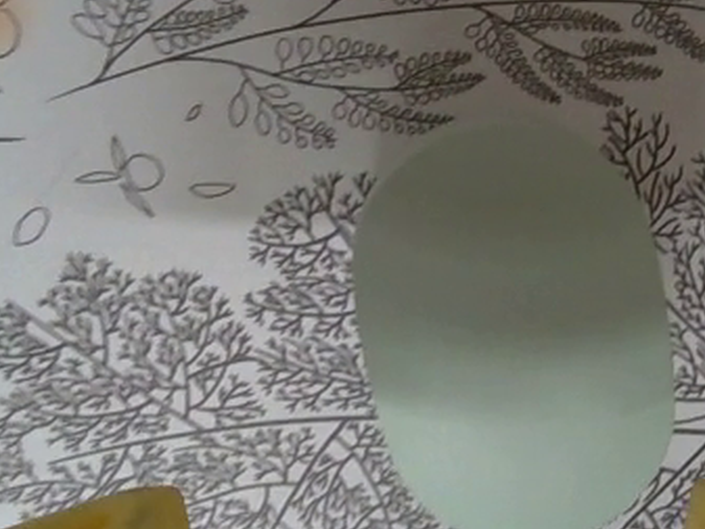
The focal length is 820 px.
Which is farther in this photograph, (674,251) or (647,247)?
(674,251)

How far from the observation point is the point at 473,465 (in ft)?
0.365

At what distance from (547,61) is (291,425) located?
2.82 inches

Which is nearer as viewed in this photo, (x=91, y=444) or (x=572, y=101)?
(x=572, y=101)

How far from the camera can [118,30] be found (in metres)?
0.124

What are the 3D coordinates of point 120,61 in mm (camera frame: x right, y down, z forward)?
(-35, -31, 125)

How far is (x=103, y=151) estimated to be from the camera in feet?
0.423

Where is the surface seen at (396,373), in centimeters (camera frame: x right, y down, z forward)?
(0.6, 1.4, 10.9)

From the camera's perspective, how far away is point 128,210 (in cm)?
13.1

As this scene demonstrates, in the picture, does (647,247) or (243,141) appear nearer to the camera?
(647,247)

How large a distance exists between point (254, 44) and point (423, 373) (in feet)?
0.180

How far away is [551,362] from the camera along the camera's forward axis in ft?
0.349

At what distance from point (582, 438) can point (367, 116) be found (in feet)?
0.184

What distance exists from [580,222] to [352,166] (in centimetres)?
3.9

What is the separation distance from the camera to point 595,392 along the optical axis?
0.107m

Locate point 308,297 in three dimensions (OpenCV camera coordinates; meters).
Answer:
(-0.007, 0.005, 0.133)

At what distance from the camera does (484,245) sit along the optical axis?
10.4 centimetres

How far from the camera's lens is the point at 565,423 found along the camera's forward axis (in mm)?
108

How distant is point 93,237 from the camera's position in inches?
5.23
